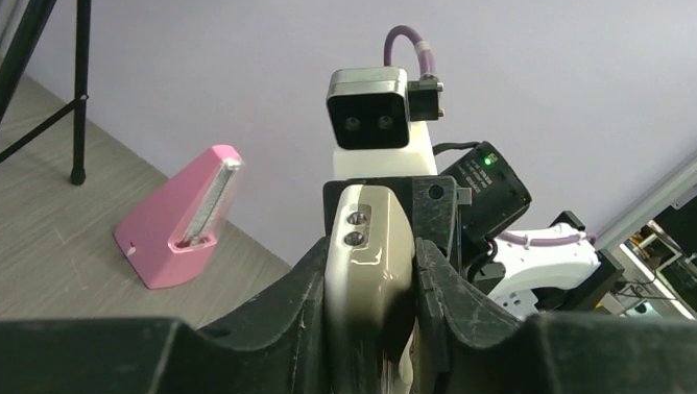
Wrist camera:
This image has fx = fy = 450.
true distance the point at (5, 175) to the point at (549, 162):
783 millimetres.
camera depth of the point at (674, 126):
690 millimetres.
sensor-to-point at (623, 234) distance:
740 millimetres.
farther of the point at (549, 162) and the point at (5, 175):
The point at (549, 162).
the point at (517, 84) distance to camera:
695 millimetres.
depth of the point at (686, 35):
639 millimetres.
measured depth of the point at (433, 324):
76 millimetres.
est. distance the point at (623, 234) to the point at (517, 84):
320 millimetres.
